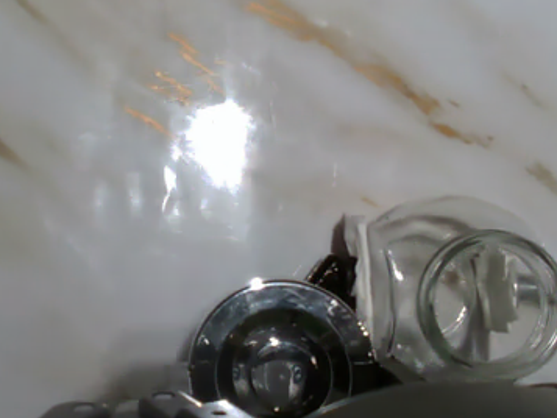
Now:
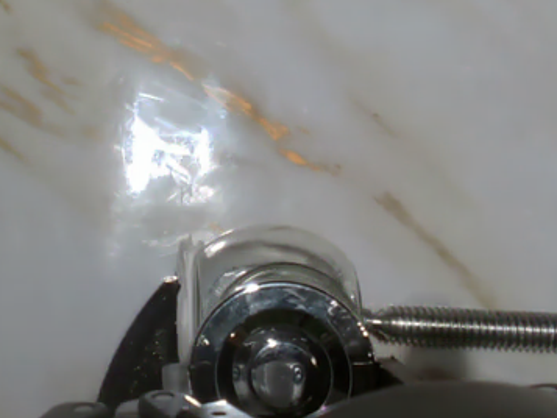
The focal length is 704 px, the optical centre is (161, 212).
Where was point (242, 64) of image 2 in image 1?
[390, 40]
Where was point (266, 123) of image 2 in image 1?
[415, 98]
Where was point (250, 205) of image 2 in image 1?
[402, 178]
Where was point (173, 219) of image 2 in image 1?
[326, 194]
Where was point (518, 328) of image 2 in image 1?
out of view
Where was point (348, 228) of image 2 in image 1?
[501, 199]
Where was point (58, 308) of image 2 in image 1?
[216, 283]
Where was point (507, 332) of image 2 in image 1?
out of view
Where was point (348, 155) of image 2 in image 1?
[498, 127]
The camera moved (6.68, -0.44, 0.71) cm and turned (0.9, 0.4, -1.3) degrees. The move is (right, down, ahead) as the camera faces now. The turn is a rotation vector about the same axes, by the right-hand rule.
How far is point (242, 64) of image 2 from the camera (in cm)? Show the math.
Match in image 1: (390, 40)
Lens distortion: small
Corrected for the turn = (390, 40) rotated by (-0.9, -0.4, 1.3) degrees = (387, 57)
Shift in x = 387 − 242 = 145 px
Pixels from centre = 387 − 161 = 226 px
Depth = (focal length × move right − pixels from centre × move ahead) / shift = (704 × 6.68 − 226 × 0.71) / 145 = (4702.72 − 160.46) / 145 = 4542.26 / 145 = 31.3 cm
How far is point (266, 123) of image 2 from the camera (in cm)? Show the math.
Match in image 1: (415, 98)
Lens distortion: small
Corrected for the turn = (415, 98) rotated by (-0.9, -0.4, 1.3) degrees = (411, 115)
Shift in x = 411 − 266 = 145 px
Pixels from centre = 411 − 161 = 250 px
Depth = (focal length × move right − pixels from centre × move ahead) / shift = (704 × 6.68 − 250 × 0.71) / 145 = (4702.72 − 177.5) / 145 = 4525.22 / 145 = 31.2 cm
